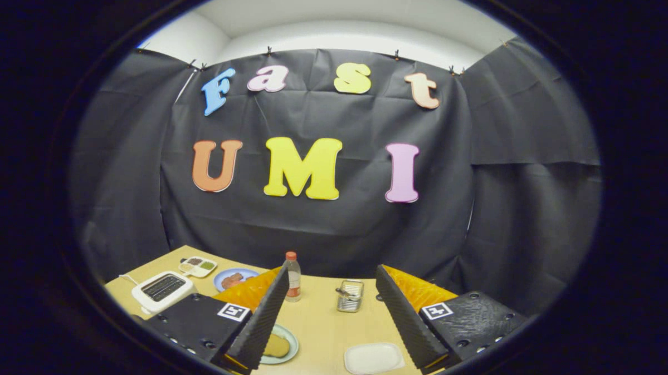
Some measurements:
<question>So is the small metal basket @ x=351, y=296 further from the camera than 400 mm, would you say?</question>
<answer>yes</answer>
<question>depth check: the point at x=295, y=70 beyond the red cap @ x=291, y=256?</question>
<answer>yes</answer>
<question>camera to the small divided dish @ x=198, y=265 distance pls
Roughly is fine.</question>
<answer>~548 mm</answer>
<question>Need the closer of the point at x=271, y=155 and the point at x=207, y=274 to the camera.</question>
<answer>the point at x=207, y=274</answer>
